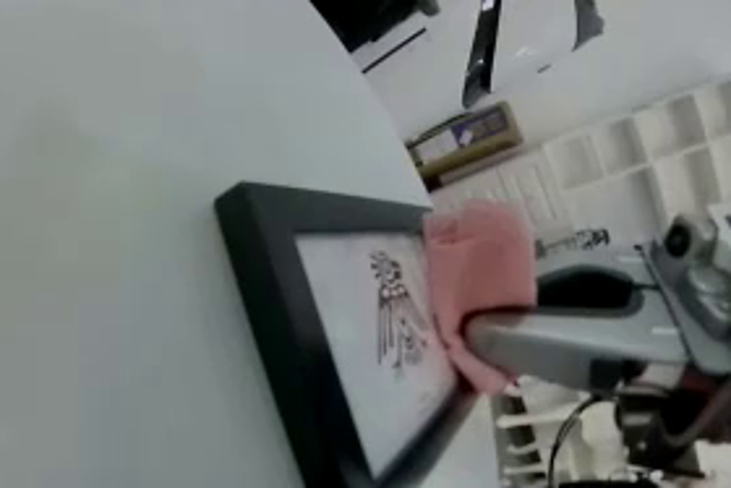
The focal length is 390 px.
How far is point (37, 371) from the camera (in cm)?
6.7
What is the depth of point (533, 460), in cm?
249.4
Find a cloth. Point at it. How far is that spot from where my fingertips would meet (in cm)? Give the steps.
Where the fingertips would meet: at (364, 482), depth ≈ 11.0 cm
Cloth: at (476, 283), depth ≈ 18.3 cm
Forward = object depth - fingertip depth = 18.3 - 11.0 = 7.3 cm
Right of the fingertips ≈ 5.9 cm
Down from the fingertips ≈ -6.2 cm
Distance = sqrt(forward^2 + right^2 + down^2) = sqrt(7.3^2 + 5.9^2 + (-6.2)^2) = 11.2 cm
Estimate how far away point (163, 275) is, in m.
0.097
